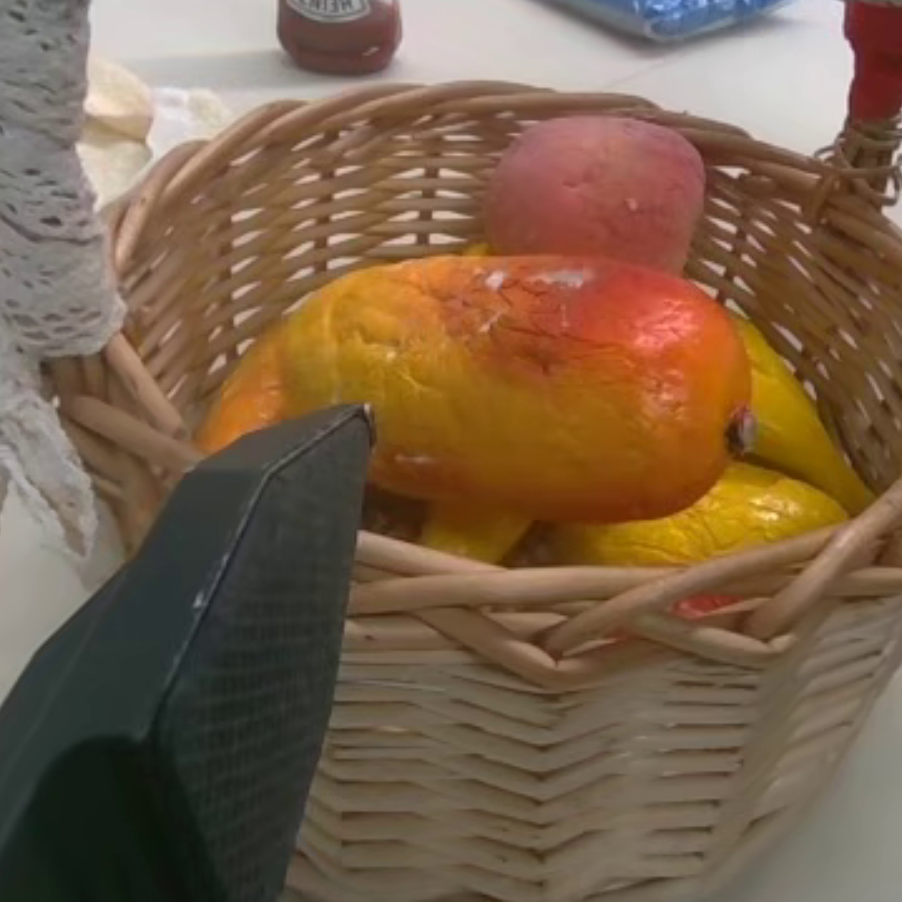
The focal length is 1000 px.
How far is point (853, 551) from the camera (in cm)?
14.9
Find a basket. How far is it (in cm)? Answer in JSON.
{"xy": [559, 749], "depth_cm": 14.8}
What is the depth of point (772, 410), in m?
0.24
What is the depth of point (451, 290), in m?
0.21
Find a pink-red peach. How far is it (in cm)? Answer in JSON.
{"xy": [586, 184], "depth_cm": 25.8}
